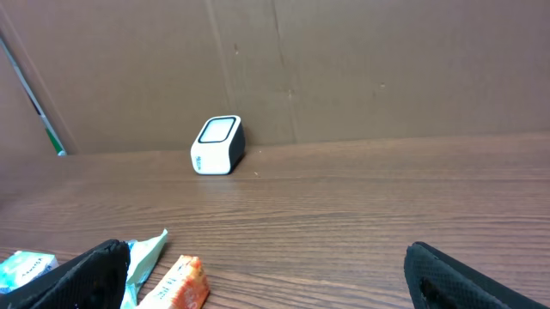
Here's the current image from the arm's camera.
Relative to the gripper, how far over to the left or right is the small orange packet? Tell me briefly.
My estimate is 8.9 cm left.
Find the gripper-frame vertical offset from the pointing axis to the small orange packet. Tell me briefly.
Roughly 16.1 cm down.
